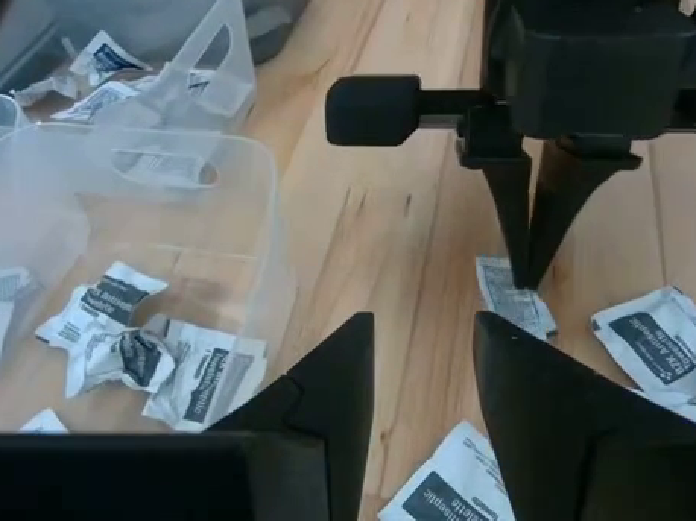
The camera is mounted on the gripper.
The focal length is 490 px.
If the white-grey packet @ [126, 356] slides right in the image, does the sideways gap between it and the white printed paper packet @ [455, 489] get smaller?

yes

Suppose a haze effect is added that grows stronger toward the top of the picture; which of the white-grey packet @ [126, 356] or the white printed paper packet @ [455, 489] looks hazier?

the white-grey packet

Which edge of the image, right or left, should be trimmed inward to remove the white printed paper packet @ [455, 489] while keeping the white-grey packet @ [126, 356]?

right

